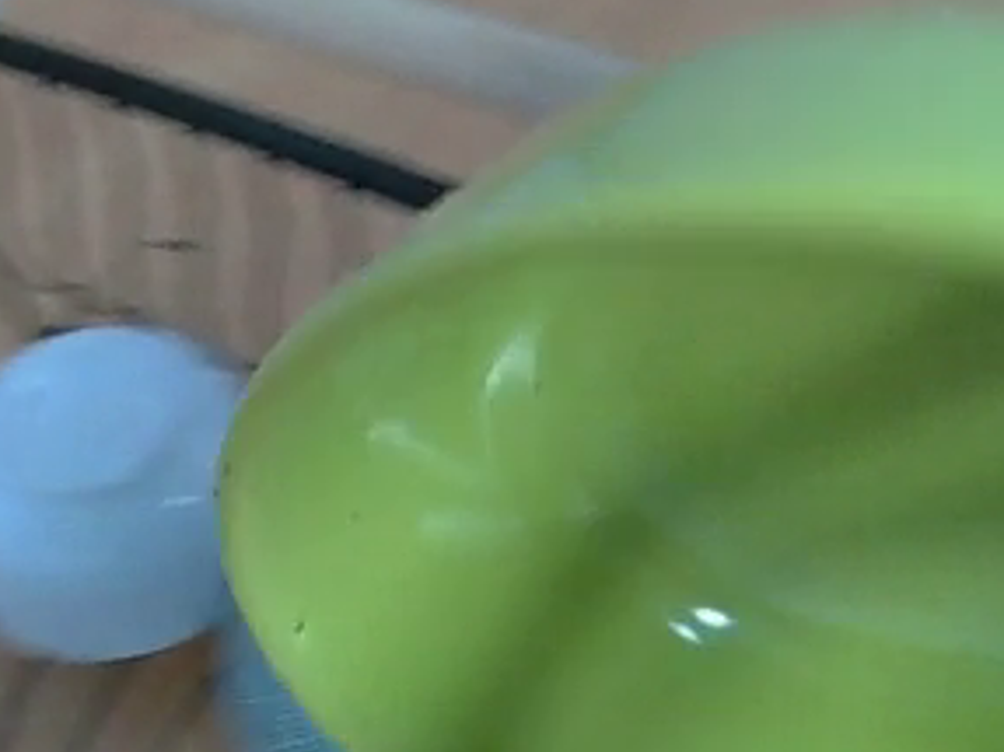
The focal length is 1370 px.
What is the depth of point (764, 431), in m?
0.144
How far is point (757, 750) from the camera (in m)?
0.159
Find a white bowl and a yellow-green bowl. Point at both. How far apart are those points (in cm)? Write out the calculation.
White bowl: pixel (85, 445), depth ≈ 40.5 cm
Yellow-green bowl: pixel (869, 456), depth ≈ 14.0 cm
Gap in the image plane ≈ 13.1 cm
Depth gap = 40.5 − 14.0 = 26.5 cm
Total distance = √(gap in the image plane² + depth gap²) = √(13.1² + 26.5²) = 29.6 cm
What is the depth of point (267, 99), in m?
0.570
